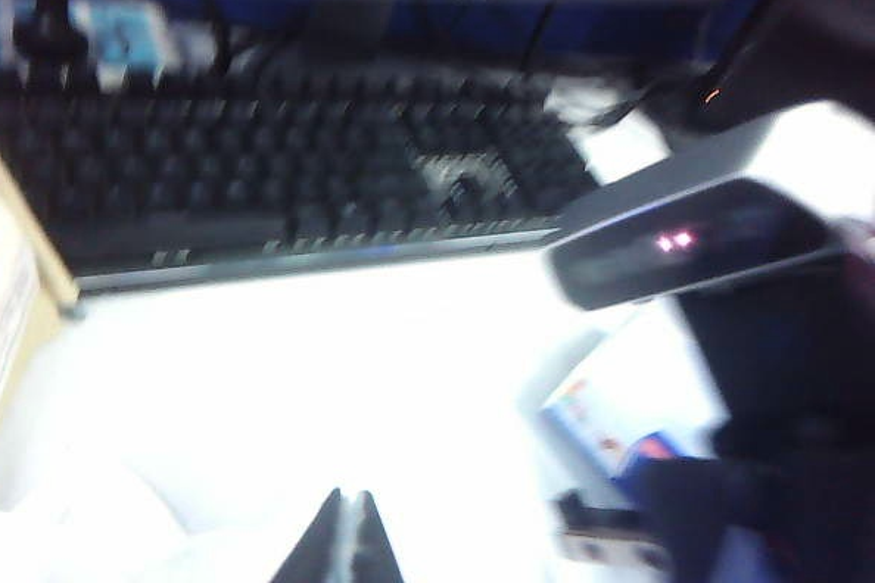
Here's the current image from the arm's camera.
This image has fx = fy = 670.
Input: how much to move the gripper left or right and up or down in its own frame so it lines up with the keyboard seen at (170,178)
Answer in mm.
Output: 120 mm to the left; 64 mm down
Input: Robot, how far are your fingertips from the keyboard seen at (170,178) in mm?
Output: approx 283 mm
